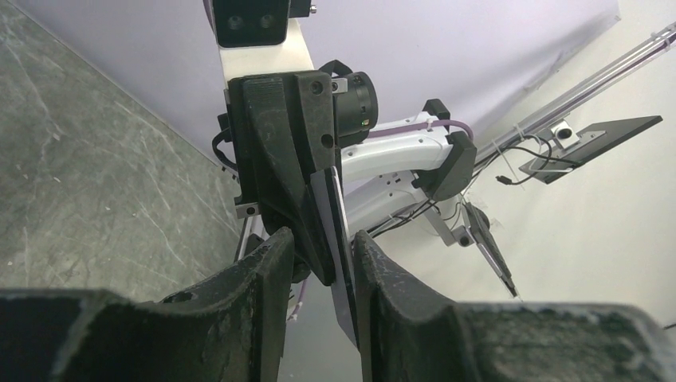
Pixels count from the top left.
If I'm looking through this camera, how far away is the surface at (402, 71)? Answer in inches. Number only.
29
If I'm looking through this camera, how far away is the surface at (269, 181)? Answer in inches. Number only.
9
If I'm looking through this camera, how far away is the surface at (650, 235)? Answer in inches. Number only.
51
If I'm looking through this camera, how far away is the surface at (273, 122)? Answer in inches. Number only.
8
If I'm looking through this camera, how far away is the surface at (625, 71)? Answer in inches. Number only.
27
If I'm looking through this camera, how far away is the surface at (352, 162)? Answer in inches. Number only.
15
